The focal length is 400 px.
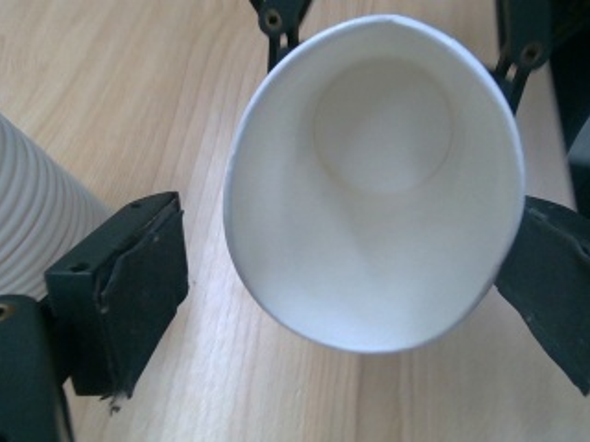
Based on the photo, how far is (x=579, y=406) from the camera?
0.539 ft

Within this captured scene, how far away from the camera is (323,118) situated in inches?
4.10

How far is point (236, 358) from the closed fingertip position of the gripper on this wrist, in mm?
109

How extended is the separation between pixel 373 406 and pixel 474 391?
4.5cm

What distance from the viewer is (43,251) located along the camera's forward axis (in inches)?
6.24

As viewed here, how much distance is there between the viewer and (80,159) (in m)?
0.248

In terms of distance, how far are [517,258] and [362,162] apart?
0.046 metres

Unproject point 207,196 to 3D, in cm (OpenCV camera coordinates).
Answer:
(-4.9, -1.4, 22.8)

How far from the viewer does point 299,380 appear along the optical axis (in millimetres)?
181

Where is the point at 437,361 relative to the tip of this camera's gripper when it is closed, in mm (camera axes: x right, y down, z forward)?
(49, 62, 68)

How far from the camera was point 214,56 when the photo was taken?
0.276m

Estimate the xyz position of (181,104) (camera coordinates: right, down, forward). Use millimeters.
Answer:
(-72, -75, 260)

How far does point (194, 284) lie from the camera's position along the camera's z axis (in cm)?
20.6

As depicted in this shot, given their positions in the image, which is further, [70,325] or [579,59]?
[579,59]

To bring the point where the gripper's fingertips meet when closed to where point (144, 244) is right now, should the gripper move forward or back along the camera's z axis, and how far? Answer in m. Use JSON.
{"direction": "back", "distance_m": 0.030}

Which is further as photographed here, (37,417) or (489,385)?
(489,385)

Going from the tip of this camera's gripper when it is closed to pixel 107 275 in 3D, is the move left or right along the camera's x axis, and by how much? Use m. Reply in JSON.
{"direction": "left", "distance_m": 0.049}

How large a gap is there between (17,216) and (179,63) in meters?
0.170

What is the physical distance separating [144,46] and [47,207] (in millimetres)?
176

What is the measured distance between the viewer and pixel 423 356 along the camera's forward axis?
0.591 ft

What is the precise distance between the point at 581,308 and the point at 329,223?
60 millimetres

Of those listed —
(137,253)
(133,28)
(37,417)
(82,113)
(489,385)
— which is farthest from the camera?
(133,28)

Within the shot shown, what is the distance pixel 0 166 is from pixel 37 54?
0.205 metres

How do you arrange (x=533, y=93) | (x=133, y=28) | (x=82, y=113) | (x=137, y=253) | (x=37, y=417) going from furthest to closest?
(x=133, y=28) > (x=82, y=113) > (x=533, y=93) > (x=137, y=253) > (x=37, y=417)

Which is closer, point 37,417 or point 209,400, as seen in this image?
point 37,417

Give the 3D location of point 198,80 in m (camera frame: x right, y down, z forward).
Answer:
(-0.063, -0.093, 0.268)

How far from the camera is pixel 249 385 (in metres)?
0.183
